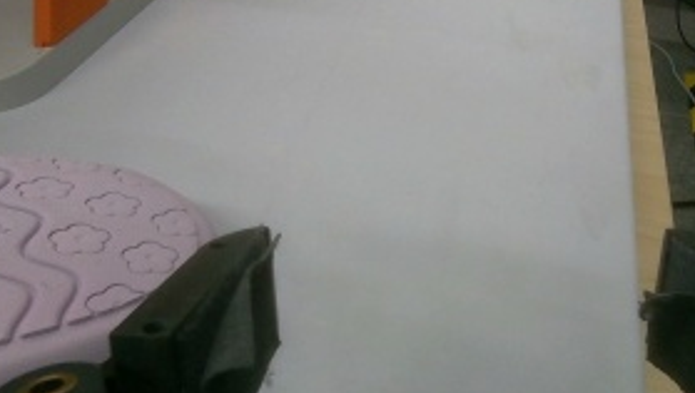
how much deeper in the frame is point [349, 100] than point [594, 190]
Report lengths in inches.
1.5 inches
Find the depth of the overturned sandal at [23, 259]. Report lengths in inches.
4.6 inches
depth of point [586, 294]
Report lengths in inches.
5.8 inches
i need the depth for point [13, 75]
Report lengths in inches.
8.5 inches
